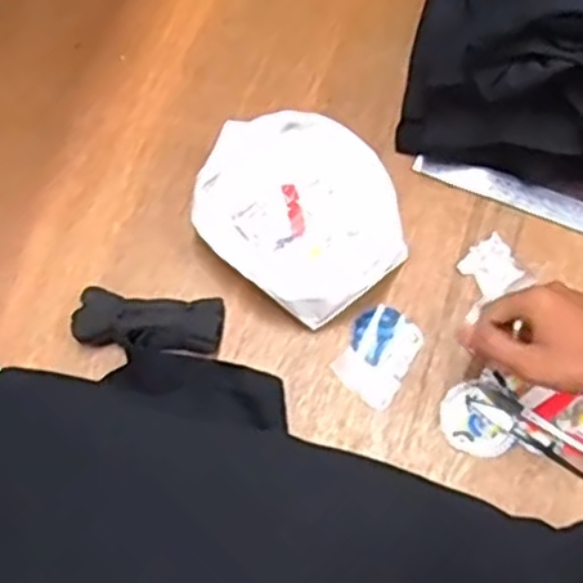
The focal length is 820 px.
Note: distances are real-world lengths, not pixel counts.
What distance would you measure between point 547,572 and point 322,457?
18.5 cm

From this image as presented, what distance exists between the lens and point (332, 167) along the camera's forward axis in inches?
29.95

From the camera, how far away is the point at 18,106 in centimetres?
81.4

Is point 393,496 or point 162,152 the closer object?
point 393,496

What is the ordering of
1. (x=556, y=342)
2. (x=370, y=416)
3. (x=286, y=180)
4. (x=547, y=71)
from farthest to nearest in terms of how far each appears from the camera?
(x=286, y=180)
(x=370, y=416)
(x=547, y=71)
(x=556, y=342)

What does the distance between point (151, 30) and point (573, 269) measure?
0.486 m

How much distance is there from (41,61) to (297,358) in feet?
1.339

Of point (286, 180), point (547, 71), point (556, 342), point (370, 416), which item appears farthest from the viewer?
point (286, 180)

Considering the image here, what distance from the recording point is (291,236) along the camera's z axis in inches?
29.14

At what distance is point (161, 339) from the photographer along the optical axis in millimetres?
698

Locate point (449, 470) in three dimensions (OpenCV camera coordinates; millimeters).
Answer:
(130, 147, 671)

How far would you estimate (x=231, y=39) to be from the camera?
83.7 cm

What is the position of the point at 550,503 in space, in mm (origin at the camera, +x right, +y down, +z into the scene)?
(210, 172, 663)

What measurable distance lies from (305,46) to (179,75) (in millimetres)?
132

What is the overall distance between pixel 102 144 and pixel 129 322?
0.668ft

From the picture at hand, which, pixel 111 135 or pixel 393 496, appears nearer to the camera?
pixel 393 496

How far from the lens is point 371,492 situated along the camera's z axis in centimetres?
63.3

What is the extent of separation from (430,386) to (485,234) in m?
0.154

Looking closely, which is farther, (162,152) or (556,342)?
(162,152)

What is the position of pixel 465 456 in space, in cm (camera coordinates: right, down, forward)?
(14.4, 13.6, 67.7)

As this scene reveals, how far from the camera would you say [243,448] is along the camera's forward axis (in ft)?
2.109

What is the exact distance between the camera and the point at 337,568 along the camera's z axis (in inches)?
25.20

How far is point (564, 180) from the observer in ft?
2.412
